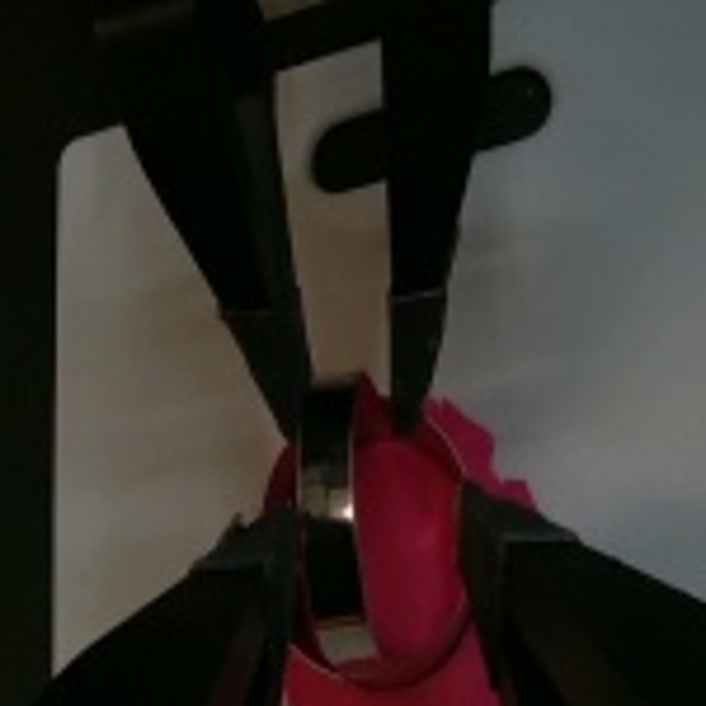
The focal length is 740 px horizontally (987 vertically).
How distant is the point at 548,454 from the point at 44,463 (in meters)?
0.18

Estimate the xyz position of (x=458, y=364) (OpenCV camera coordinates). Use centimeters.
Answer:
(3.5, 0.3, 24.4)

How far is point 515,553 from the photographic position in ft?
0.36

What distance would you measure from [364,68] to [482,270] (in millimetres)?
81

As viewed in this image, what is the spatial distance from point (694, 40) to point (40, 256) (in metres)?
0.25

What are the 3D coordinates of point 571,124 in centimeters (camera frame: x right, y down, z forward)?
(7.6, -5.9, 26.3)

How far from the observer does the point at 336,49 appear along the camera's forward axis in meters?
0.30

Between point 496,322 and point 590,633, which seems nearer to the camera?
point 590,633

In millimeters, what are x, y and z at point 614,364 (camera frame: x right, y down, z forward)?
(82, 3, 233)

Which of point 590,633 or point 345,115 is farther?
point 345,115

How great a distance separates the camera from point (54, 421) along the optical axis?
272 millimetres

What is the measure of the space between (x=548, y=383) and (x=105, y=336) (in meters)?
0.16

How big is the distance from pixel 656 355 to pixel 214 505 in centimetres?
14.7

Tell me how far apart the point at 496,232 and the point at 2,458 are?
0.629 ft

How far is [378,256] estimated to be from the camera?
0.26 m

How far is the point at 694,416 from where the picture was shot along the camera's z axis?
0.22 metres

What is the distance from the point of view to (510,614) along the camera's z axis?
0.379ft

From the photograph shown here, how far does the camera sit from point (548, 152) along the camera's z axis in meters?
0.26

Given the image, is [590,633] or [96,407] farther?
[96,407]

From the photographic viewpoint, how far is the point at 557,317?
0.794 feet

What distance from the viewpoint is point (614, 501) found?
220 millimetres
